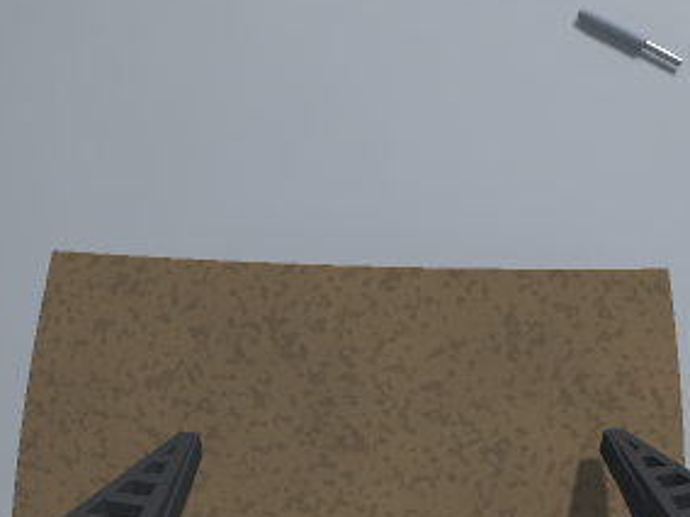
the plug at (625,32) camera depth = 22 cm
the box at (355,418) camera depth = 13 cm
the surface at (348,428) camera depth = 13 cm
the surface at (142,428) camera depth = 13 cm
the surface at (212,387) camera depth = 14 cm
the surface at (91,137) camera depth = 22 cm
